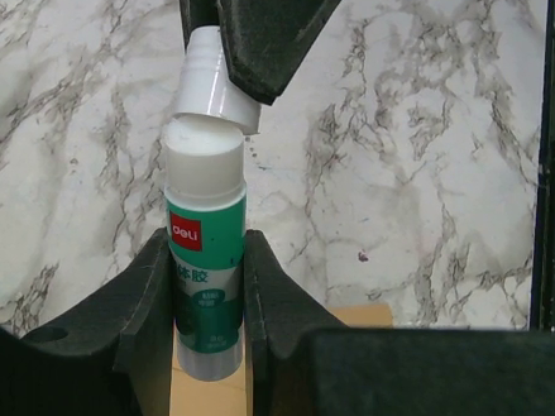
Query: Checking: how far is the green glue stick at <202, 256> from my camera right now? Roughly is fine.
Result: I'd say 12 cm.
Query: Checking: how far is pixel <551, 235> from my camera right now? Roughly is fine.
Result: I'd say 46 cm.
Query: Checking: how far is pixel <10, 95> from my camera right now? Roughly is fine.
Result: I'd say 48 cm.
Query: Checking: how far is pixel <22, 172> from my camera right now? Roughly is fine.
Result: I'd say 44 cm.
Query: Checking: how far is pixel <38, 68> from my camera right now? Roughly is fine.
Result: I'd say 50 cm.
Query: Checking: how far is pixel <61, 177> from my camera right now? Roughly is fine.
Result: I'd say 44 cm.
